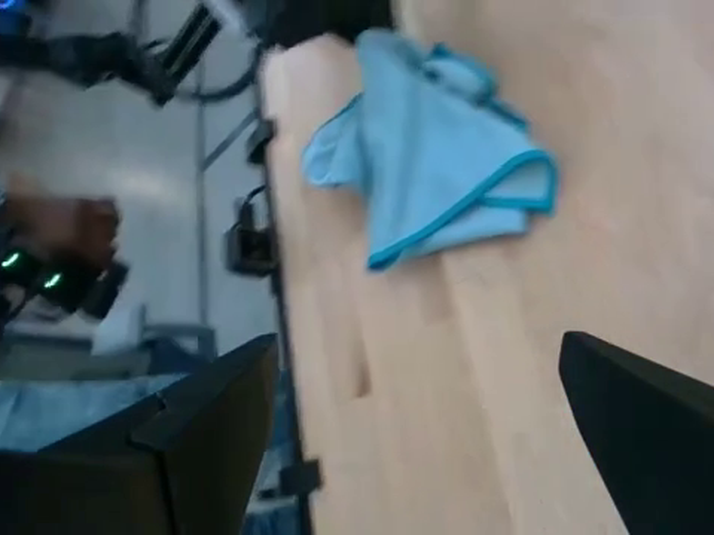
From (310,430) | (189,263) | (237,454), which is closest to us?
(237,454)

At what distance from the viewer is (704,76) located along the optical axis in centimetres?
24.9

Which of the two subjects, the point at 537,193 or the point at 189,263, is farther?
the point at 189,263

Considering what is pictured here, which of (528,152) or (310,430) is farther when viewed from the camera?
(310,430)

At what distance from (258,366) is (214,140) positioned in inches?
112.21

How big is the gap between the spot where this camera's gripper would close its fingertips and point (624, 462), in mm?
45

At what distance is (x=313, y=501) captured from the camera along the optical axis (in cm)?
40.6

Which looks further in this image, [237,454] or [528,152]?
[528,152]

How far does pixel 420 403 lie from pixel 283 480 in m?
0.170

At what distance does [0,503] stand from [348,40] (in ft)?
1.326

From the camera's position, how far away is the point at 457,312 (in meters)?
0.336

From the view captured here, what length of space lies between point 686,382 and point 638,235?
212mm

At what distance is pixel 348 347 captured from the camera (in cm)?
40.9

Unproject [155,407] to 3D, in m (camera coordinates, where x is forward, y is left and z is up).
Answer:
(0.070, 0.029, -0.020)

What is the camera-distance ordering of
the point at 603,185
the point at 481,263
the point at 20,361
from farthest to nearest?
the point at 20,361
the point at 481,263
the point at 603,185

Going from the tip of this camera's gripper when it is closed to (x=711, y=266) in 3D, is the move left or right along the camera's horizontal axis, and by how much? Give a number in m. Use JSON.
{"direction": "right", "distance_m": 0.163}

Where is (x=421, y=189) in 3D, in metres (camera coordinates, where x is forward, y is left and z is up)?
(0.349, -0.047, 0.057)

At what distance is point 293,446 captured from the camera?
1.434ft

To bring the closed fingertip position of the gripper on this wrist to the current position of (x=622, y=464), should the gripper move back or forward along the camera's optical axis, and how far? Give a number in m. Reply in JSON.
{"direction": "back", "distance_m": 0.027}

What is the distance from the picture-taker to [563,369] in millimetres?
105

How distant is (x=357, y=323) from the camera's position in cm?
40.6

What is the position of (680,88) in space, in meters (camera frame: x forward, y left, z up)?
(0.257, -0.178, 0.098)

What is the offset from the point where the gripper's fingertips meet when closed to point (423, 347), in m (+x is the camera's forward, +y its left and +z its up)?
(0.243, -0.035, -0.039)

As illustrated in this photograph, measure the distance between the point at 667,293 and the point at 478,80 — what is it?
0.189 meters

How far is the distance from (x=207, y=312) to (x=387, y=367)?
7.103 feet

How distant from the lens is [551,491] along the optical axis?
267 millimetres

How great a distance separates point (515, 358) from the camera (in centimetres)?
29.8
